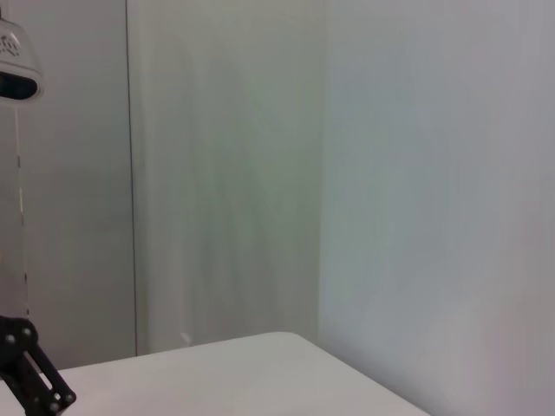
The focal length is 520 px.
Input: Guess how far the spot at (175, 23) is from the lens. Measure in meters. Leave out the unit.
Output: 1.060
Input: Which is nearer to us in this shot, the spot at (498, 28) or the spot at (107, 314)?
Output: spot at (498, 28)
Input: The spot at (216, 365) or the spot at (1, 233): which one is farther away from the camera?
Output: spot at (1, 233)
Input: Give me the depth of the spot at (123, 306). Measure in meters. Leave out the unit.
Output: 1.409
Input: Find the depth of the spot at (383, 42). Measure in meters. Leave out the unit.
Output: 0.594
